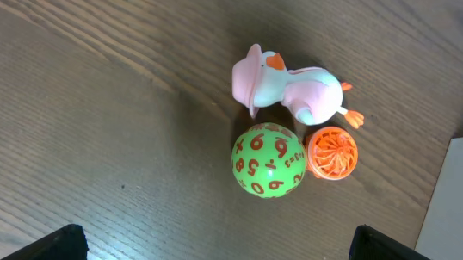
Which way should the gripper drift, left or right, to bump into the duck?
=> right
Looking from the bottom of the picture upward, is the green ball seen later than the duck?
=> no
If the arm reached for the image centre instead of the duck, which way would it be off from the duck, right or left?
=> left
